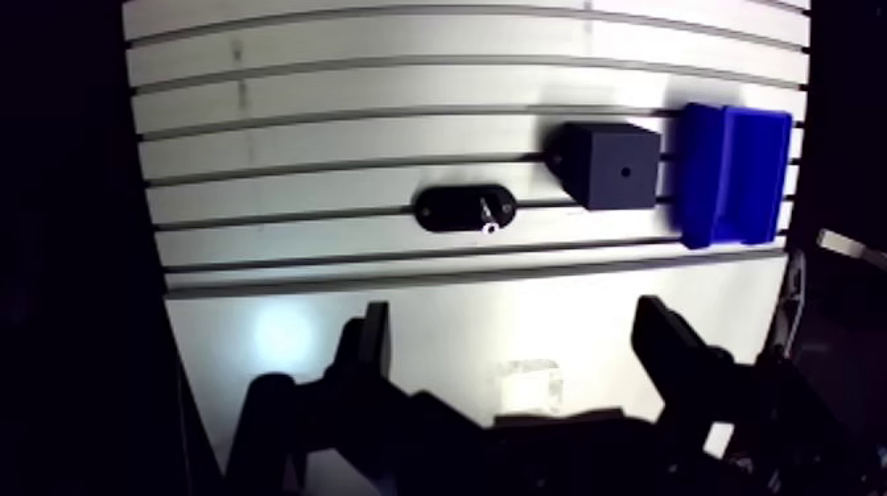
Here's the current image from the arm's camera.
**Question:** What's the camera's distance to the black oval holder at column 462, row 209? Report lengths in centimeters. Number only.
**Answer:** 49.9

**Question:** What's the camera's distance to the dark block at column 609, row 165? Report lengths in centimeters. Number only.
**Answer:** 43.7

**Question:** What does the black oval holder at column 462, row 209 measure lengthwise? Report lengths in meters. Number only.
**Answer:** 0.106

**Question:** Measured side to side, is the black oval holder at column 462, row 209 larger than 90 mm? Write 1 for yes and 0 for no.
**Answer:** 0

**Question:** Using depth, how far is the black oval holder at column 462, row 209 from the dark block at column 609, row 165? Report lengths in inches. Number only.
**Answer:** 5.9

